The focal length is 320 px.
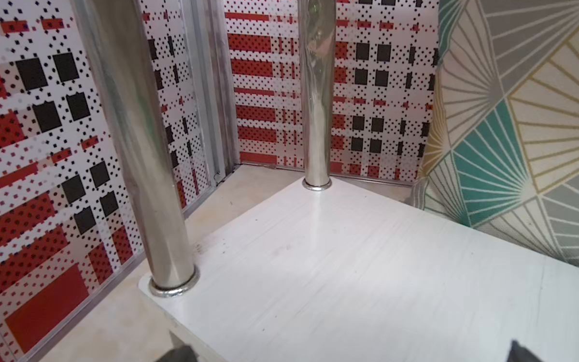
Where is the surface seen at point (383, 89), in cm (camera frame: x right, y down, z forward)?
(14.3, -12.8, 47.0)

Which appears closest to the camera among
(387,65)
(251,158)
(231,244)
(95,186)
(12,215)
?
(231,244)

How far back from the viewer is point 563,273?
0.687 feet

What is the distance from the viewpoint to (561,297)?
194 millimetres

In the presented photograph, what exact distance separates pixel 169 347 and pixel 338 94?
0.37 meters

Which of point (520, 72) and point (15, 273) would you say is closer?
point (520, 72)

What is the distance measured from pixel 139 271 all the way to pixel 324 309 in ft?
0.70

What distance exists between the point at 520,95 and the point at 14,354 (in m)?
0.45

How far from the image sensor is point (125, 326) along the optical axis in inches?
11.37

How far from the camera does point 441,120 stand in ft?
0.92

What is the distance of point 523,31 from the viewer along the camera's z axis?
187 mm

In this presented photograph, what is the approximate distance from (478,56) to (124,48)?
0.727ft

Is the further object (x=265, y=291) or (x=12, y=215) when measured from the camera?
(x=12, y=215)

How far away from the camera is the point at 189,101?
1.643 ft

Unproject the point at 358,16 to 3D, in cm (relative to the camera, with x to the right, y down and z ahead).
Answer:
(9.6, -21.0, 43.3)

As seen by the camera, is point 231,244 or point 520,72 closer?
point 520,72

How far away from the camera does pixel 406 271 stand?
22.5 cm

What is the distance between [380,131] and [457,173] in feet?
0.77

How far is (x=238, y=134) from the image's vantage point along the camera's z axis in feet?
1.88

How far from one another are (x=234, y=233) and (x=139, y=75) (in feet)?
0.45

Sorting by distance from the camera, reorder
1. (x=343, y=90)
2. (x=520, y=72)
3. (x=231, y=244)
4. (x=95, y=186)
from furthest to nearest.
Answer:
(x=343, y=90) → (x=95, y=186) → (x=231, y=244) → (x=520, y=72)

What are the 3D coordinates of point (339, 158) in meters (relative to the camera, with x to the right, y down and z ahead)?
(0.087, -0.035, 0.538)

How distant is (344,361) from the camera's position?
0.567 feet
